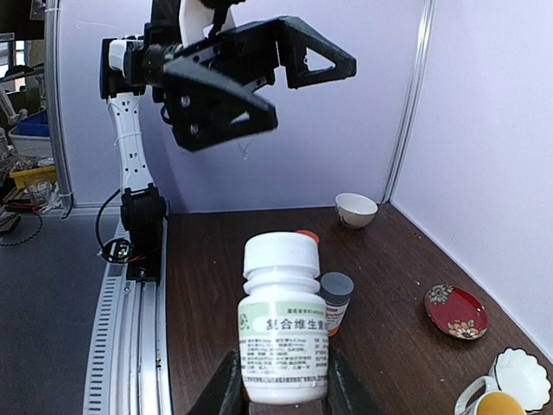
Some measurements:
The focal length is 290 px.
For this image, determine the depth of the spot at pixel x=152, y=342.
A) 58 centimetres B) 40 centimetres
B
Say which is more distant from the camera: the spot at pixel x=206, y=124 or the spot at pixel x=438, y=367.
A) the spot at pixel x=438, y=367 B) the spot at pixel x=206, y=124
A
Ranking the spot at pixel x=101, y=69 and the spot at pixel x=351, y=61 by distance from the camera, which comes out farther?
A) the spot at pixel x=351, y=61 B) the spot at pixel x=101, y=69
B
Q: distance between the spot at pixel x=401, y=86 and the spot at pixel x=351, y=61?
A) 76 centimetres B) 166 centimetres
A
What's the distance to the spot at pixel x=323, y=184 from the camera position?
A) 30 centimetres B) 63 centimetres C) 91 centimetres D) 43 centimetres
C
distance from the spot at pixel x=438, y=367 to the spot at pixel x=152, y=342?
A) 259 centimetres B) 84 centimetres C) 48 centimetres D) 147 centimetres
C
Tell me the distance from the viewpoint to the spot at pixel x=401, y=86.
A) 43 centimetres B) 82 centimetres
B
